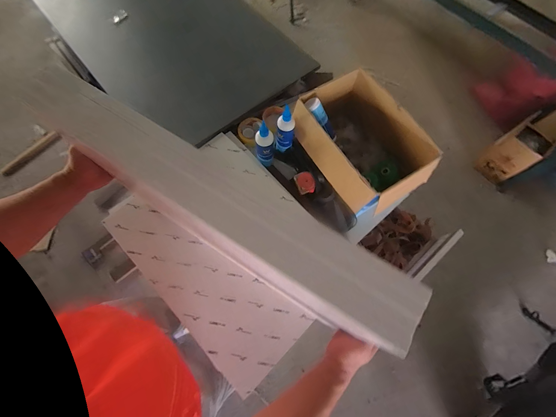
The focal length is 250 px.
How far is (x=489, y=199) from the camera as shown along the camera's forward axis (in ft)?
6.08

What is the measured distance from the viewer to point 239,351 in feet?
2.07

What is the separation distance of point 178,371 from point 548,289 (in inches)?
94.33

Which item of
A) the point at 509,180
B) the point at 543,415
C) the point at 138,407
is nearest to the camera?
the point at 138,407

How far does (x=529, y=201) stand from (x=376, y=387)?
5.318ft

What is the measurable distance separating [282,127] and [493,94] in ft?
6.60

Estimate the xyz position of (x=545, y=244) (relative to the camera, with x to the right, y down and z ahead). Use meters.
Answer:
(1.858, 0.252, 1.739)

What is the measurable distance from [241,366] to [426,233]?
0.83 metres

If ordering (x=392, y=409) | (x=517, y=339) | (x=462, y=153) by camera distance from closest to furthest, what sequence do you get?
(x=392, y=409) → (x=517, y=339) → (x=462, y=153)

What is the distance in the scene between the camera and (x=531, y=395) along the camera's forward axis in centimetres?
110.0

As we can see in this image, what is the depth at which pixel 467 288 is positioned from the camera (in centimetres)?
160.4

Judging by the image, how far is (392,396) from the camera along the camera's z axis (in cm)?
127.8

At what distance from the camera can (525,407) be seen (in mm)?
1080

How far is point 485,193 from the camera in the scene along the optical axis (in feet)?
6.13

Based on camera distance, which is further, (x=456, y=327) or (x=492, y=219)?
(x=492, y=219)

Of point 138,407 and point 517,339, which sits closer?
point 138,407

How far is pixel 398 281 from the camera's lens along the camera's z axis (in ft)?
0.91

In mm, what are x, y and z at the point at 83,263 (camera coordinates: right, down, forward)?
(-1233, 352, 1615)

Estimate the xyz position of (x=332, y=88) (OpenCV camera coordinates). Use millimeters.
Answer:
(167, -367, 772)

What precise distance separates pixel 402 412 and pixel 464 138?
189.0 cm

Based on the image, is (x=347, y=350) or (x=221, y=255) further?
(x=221, y=255)

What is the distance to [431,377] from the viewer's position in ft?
4.80

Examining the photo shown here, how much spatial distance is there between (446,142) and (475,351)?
1485 mm
